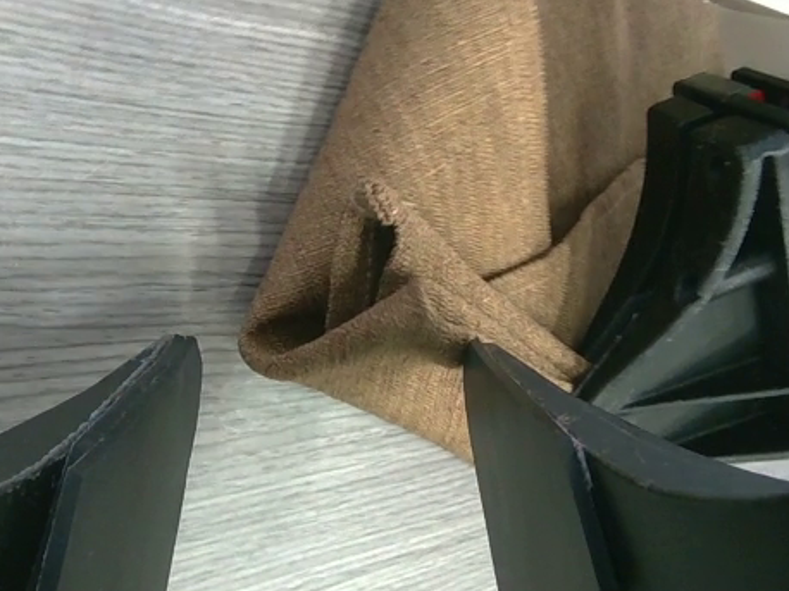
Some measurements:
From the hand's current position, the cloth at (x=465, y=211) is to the right.
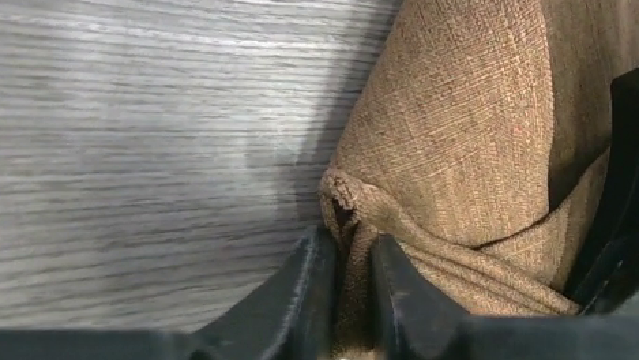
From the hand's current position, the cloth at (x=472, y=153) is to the right.
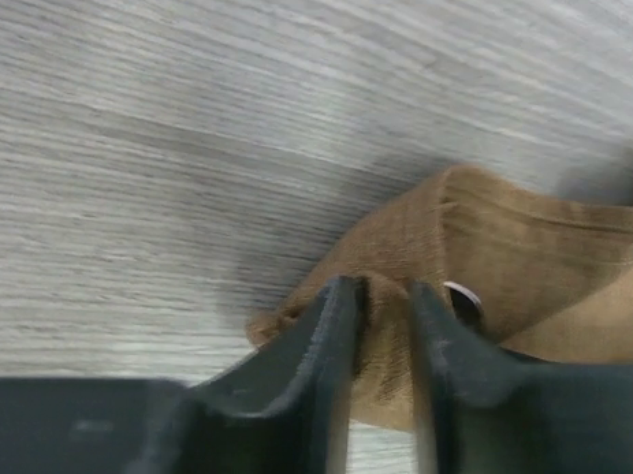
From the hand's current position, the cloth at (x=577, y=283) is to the right.
